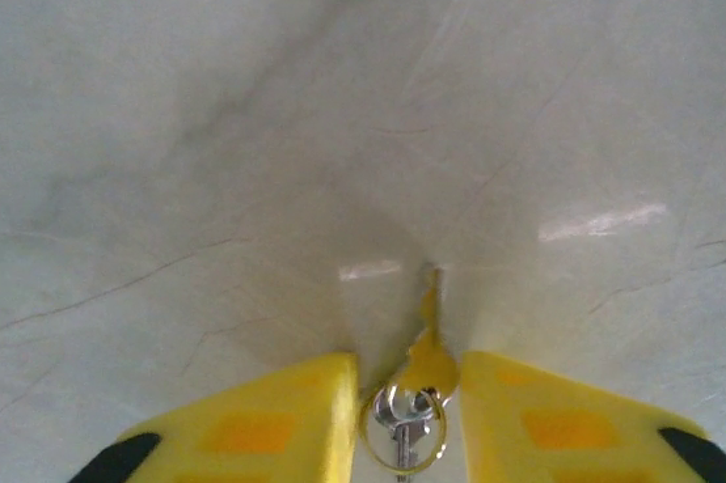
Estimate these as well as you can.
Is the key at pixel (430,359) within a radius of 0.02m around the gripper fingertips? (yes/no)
Yes
